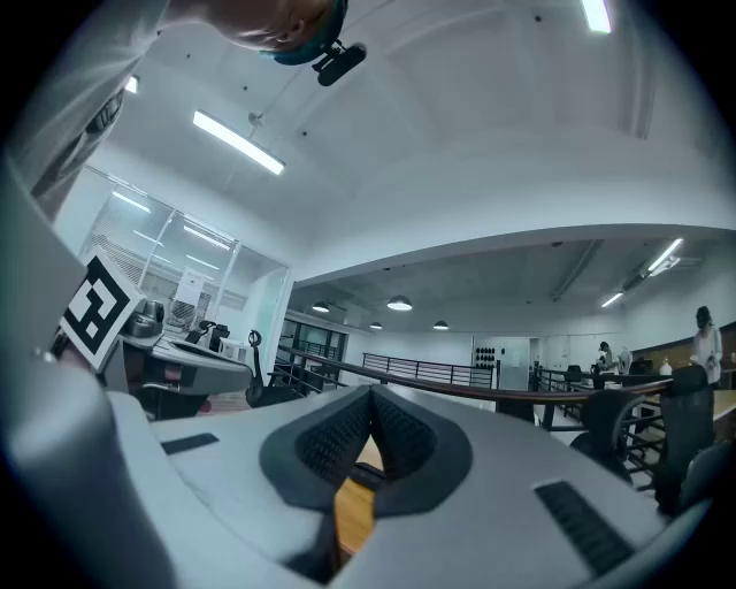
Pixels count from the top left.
- the spot at (466,193) z distance from camera: 1.44 m
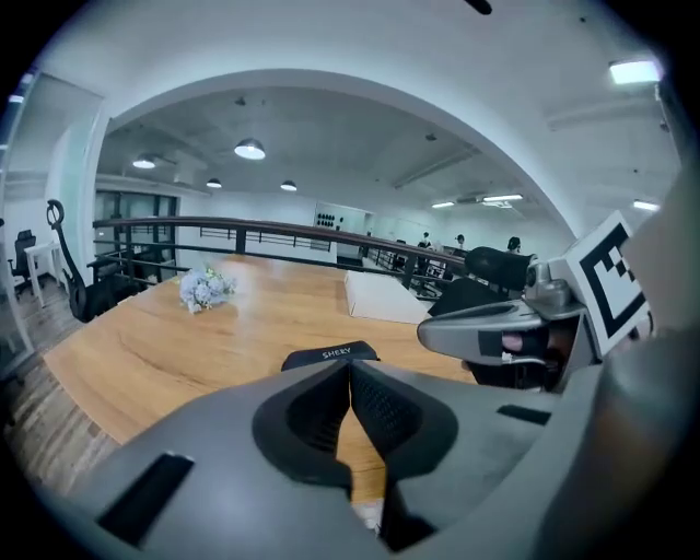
- the spot at (242,260) z distance from camera: 0.80 m
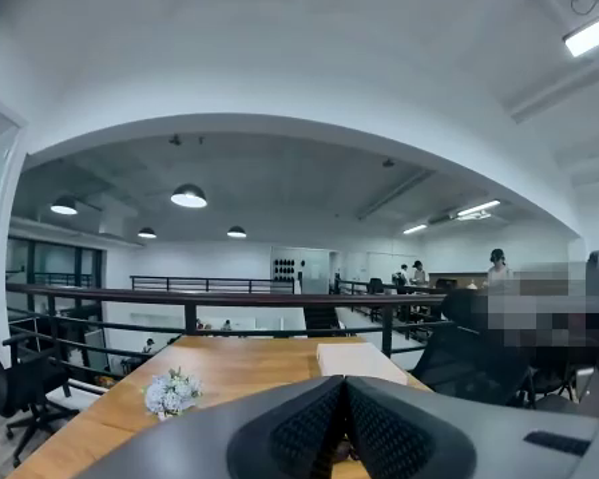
- the spot at (352,99) z distance from camera: 1.40 m
